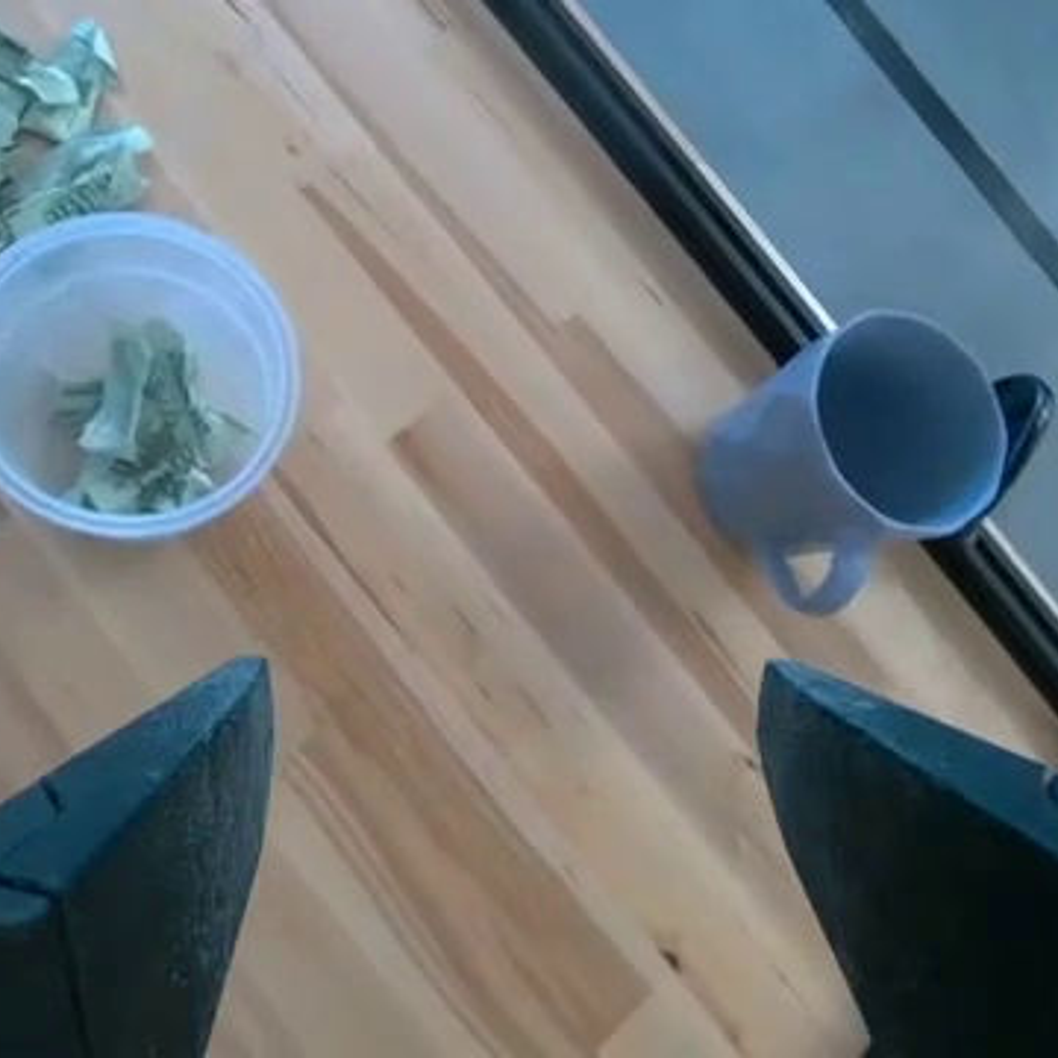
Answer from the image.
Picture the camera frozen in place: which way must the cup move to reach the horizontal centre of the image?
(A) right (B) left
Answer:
B
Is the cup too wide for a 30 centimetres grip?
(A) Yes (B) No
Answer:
B
